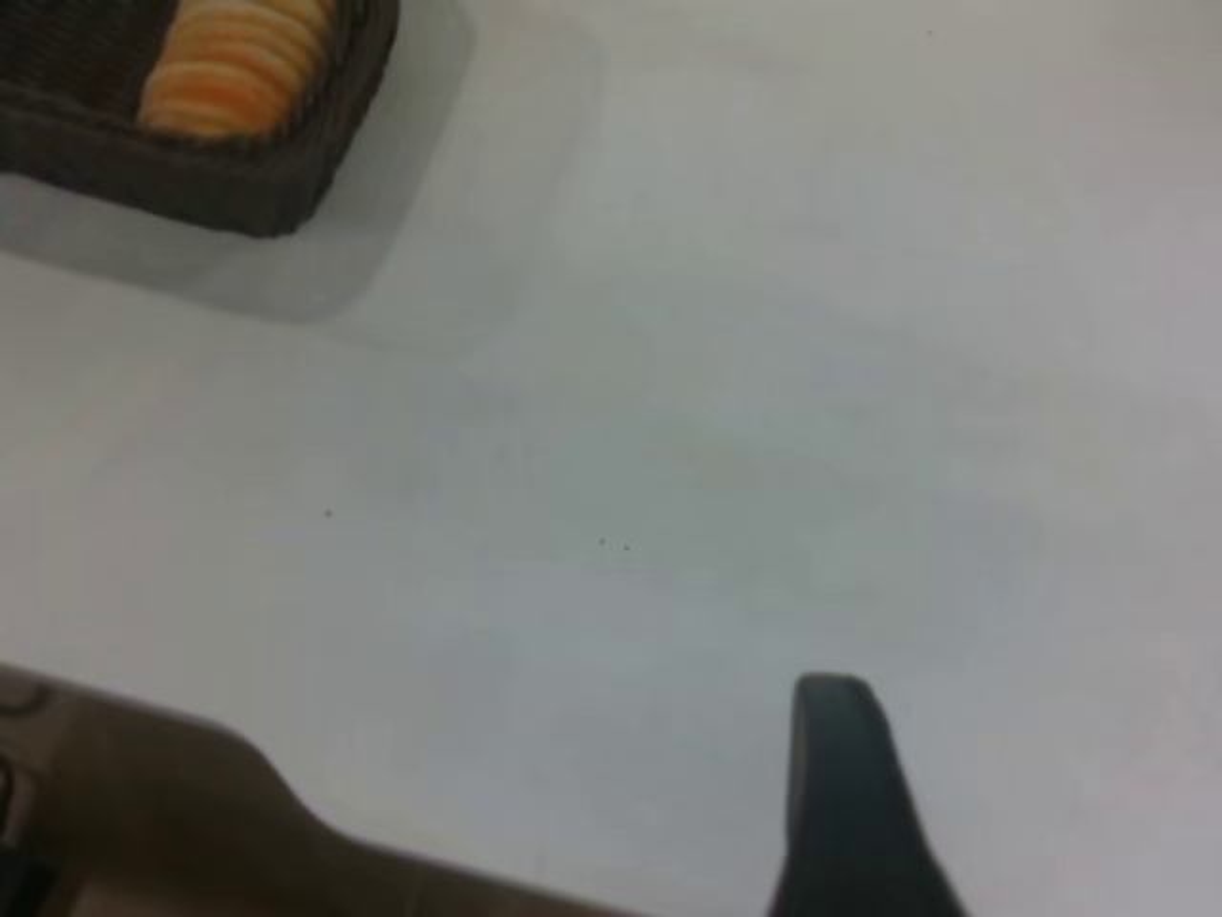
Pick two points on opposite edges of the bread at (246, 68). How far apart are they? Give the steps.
Physical span ≈ 6.3 cm
Edge pixels: (153, 68), (319, 68)
Span in pixels = 319 - 153 = 166 px
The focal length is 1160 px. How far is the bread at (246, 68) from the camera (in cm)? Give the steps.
Depth = focal length × physical span / span in pixels = 1160 × 6.3 / 166 = 44.0 cm
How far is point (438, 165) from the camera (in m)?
0.53
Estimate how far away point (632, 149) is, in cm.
53.9
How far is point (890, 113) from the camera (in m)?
0.56
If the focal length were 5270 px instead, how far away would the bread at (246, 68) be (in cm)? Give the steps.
Depth = focal length × physical span / span in pixels = 5270 × 6.3 / 166 = 200.0 cm
